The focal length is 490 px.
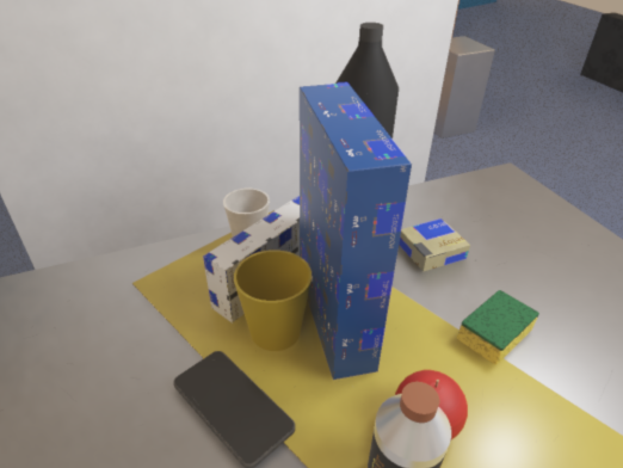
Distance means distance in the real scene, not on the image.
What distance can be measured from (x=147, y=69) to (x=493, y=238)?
66.4 centimetres

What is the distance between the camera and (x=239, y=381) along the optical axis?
551mm

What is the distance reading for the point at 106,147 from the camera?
92.4cm

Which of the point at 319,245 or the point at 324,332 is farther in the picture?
the point at 324,332

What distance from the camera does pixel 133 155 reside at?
953mm

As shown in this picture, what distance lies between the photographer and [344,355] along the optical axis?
1.772 ft

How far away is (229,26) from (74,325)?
1.911 feet

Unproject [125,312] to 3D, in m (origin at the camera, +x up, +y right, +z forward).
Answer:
(-0.106, -0.251, 0.648)

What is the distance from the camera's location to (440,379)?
49.0 centimetres

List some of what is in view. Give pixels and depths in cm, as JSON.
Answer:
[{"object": "phone", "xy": [234, 408], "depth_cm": 52.3}, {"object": "sponge", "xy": [497, 326], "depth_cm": 59.3}, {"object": "bottle", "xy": [407, 448], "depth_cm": 39.3}, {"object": "box", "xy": [433, 244], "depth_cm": 72.9}]

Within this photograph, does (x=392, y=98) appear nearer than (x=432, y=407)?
No

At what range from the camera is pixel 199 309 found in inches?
25.58

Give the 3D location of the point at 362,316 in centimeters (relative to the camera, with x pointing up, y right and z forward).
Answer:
(-8.7, 5.3, 50.8)

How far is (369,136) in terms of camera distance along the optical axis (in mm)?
442

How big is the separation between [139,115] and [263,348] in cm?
55.0

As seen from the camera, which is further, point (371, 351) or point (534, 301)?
point (534, 301)

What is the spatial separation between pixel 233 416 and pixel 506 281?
43.1cm

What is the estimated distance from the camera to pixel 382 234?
1.458ft
